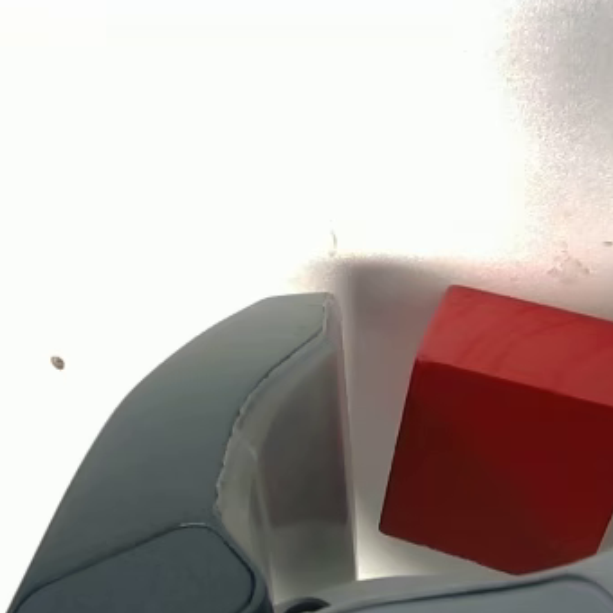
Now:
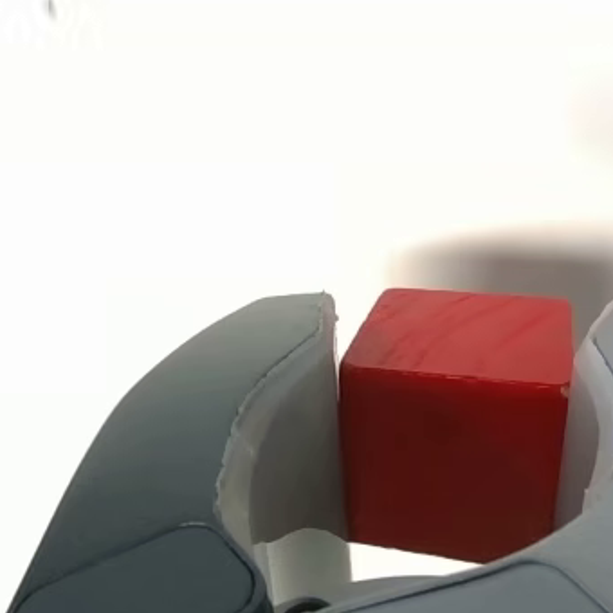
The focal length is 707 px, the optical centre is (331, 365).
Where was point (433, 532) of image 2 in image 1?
moved
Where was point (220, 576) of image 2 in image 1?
on the gripper
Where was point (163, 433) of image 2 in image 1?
on the gripper
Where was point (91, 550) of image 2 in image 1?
on the gripper
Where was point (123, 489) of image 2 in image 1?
on the gripper
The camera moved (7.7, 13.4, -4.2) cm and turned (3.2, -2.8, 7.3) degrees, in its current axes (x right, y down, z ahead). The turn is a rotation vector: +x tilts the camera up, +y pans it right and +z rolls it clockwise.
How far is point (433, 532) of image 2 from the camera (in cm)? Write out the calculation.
In image 1: it moved, so can't triangulate
Estimated depth ≈ 12.9 cm
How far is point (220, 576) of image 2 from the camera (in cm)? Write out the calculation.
In image 1: it moves with the camera, so can't triangulate
Estimated depth ≈ 7.1 cm
